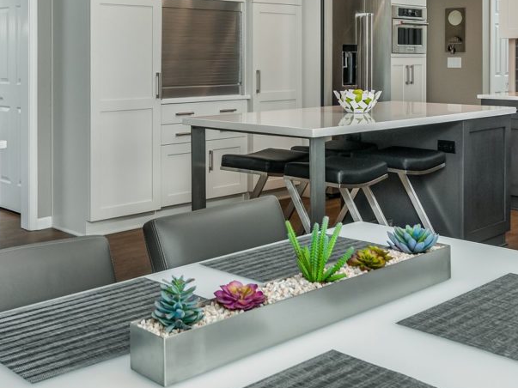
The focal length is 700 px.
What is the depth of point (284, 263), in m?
1.612
